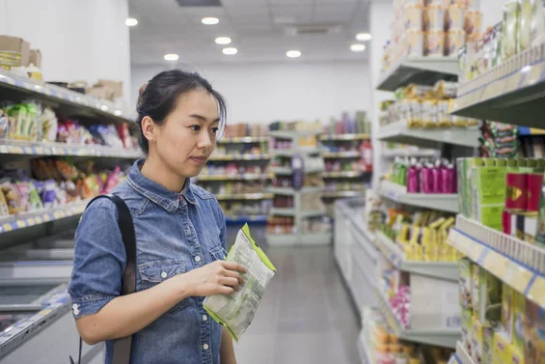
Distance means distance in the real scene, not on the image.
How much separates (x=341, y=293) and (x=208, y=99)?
16.4 ft

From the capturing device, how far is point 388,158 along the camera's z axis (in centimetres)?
850

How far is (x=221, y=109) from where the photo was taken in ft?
5.66

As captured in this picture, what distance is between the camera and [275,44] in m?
11.1

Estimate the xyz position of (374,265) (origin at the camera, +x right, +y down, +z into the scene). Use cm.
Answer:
(86, 70, 452)

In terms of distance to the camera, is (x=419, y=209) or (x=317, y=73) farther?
(x=317, y=73)

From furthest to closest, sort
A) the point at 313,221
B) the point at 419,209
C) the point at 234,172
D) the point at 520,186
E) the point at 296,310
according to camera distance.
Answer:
1. the point at 234,172
2. the point at 313,221
3. the point at 296,310
4. the point at 419,209
5. the point at 520,186

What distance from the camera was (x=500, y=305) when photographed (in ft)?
5.13

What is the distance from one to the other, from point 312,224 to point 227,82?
5.18 meters

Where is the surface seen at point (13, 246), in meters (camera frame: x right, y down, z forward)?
(-1.71, 0.43, 3.55)

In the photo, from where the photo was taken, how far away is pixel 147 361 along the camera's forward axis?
4.60 ft

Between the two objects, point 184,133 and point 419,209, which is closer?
point 184,133

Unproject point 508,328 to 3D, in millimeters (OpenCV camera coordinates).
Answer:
(643, 399, 1451)

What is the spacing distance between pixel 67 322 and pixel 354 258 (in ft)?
12.5

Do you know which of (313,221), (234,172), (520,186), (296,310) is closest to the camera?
(520,186)

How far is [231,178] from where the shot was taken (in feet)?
41.9

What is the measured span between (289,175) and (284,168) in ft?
3.18

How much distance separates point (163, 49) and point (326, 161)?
453cm

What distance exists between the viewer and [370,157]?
1129cm

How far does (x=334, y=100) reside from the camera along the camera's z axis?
13.3 meters

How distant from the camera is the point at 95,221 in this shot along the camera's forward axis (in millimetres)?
1341

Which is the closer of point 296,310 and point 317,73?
point 296,310

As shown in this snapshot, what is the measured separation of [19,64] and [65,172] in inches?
44.7
